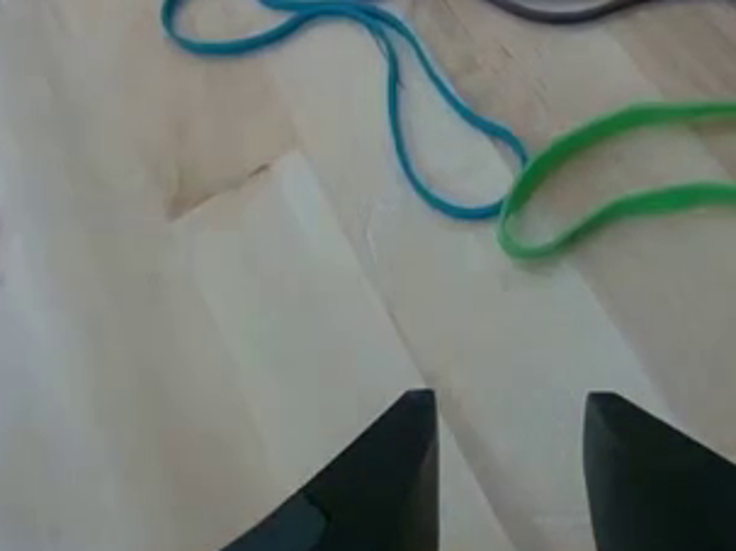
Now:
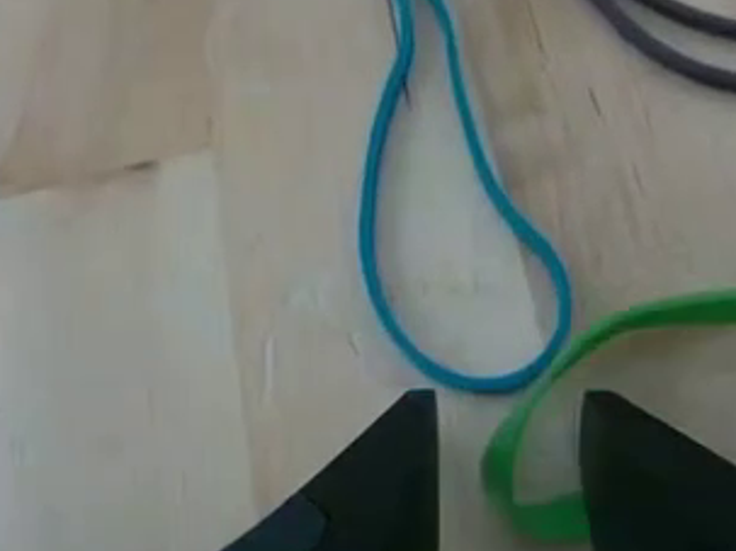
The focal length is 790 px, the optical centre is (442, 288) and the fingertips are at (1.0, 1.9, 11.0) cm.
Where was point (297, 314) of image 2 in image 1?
[378, 214]
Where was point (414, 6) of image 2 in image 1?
[389, 35]
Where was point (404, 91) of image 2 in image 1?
[398, 81]
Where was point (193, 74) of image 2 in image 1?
[272, 112]
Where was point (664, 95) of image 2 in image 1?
[543, 36]
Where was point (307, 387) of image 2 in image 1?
[398, 247]
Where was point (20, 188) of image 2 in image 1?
[193, 204]
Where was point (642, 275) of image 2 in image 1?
[557, 127]
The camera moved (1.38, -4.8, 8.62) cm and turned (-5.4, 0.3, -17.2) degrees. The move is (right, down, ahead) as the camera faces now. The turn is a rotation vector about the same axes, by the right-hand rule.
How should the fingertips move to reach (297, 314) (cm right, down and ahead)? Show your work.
Same point in image 1: (378, 214)
Lens distortion: small
Without the rotation = (378, 214) rotated by (5.4, -0.3, 17.2) degrees = (409, 122)
Disparity in y = 122 − 314 = -192 px
Pixels from centre = 122 − 288 = -166 px
Depth = (focal length × move down − pixels from centre × move ahead) / disparity = (790 × (-4.8) − (-166) × 8.62) / (-192) = (-3792 − (-1430.92)) / (-192) = -2361.08 / (-192) = 12.3 cm
Right of the camera = (x − centre x) × depth / focal length = (297 − 442) × 12.3 / 790 = -2.3 cm
Down from the camera = (y − centre y) × depth / focal length = (314 − 288) × 12.3 / 790 = 0.4 cm
From the fingertips = (right, down, depth) − fingertips = (-2.3, 0.4, 12.3) − (1.0, 1.9, 11.0) = (-3.3, -1.5, 1.3) cm
If I closed now, would that point be between the fingertips? no
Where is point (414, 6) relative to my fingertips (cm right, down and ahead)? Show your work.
Same point in image 1: (389, 35)
Lens distortion: small
Without the rotation = (389, 35) rotated by (5.4, -0.3, 17.2) degrees = (474, -54)
Disparity in x = 474 − 414 = 60 px
Pixels from centre = 474 − 442 = 32 px
Depth = (focal length × move right − pixels from centre × move ahead) / disparity = (790 × 1.38 − 32 × 8.62) / 60 = (1090.2 − 275.84) / 60 = 814.36 / 60 = 13.6 cm
Right of the camera = (x − centre x) × depth / focal length = (414 − 442) × 13.6 / 790 = -0.5 cm
Down from the camera = (y − centre y) × depth / focal length = (6 − 288) × 13.6 / 790 = -4.9 cm
From the fingertips = (right, down, depth) − fingertips = (-0.5, -4.9, 13.6) − (1.0, 1.9, 11.0) = (-1.5, -6.8, 2.6) cm
If I closed now, would that point be between the fingertips? no
